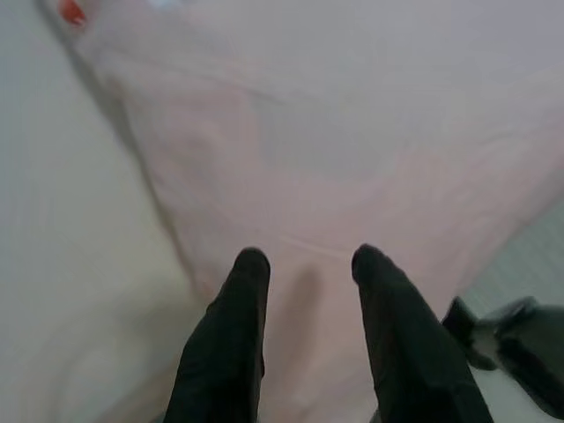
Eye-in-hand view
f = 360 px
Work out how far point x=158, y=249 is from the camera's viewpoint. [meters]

roughly 0.238 meters

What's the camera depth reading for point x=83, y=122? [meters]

roughly 0.269 meters

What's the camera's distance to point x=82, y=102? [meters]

roughly 0.269 meters

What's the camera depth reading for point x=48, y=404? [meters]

roughly 0.254 meters

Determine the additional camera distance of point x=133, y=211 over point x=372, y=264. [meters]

roughly 0.154 meters

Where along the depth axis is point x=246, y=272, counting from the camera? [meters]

roughly 0.088 meters

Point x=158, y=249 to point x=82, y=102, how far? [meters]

roughly 0.132 meters

